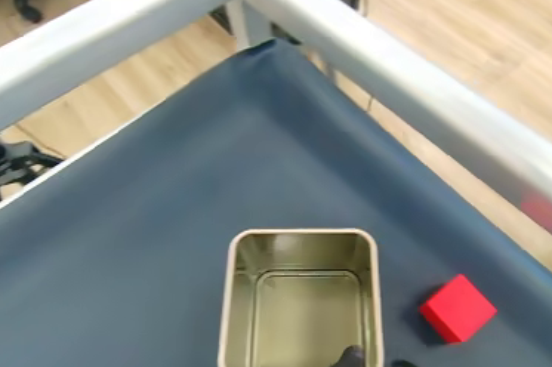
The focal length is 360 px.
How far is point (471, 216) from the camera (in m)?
0.257
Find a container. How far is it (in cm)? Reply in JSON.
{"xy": [304, 289], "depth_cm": 22.1}
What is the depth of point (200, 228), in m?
0.251
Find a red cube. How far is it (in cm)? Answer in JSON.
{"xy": [458, 308], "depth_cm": 21.5}
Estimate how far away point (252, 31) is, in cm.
31.0
